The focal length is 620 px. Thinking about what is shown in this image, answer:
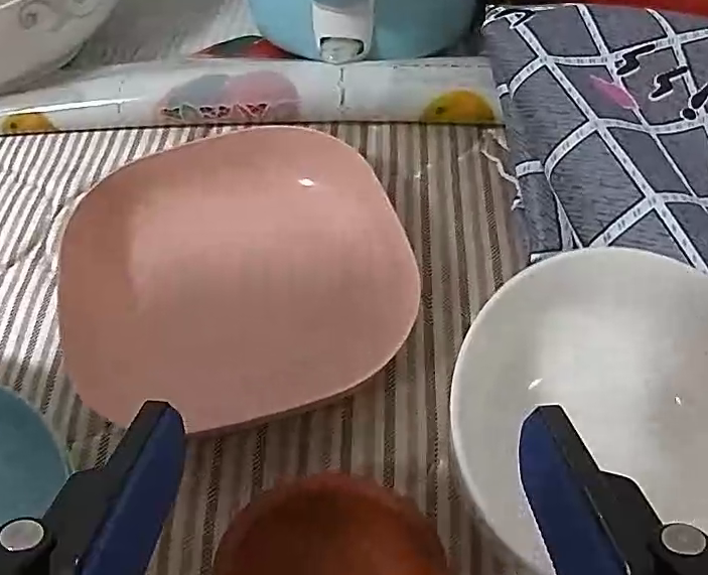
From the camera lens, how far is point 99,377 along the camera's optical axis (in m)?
0.232

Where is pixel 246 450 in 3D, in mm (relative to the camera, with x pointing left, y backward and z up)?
(41, -229, -63)

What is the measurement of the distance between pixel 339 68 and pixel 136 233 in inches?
5.28

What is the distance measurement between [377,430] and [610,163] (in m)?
0.141

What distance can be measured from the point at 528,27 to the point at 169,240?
0.202m

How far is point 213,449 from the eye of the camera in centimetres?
22.9

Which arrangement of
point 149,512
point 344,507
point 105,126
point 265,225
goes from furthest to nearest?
point 105,126, point 265,225, point 344,507, point 149,512

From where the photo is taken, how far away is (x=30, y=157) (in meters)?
0.325

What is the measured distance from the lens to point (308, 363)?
0.250 metres

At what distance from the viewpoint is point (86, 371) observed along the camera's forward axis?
0.226 m

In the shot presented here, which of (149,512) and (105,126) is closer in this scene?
(149,512)

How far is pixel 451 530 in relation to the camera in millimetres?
210

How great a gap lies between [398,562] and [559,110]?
19.3cm

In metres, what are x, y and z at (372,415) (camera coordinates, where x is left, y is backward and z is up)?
(-0.007, -0.237, -0.049)

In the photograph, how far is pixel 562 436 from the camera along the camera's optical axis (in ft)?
0.324

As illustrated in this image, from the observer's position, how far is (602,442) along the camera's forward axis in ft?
0.693

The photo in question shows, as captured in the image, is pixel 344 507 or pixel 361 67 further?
pixel 361 67

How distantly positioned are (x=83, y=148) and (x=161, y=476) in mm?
282

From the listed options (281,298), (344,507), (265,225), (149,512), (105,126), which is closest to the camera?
(149,512)

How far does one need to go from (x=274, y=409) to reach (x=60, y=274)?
0.110 meters

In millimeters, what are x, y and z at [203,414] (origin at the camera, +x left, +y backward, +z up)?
(59, -238, -51)

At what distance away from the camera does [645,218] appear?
0.726ft
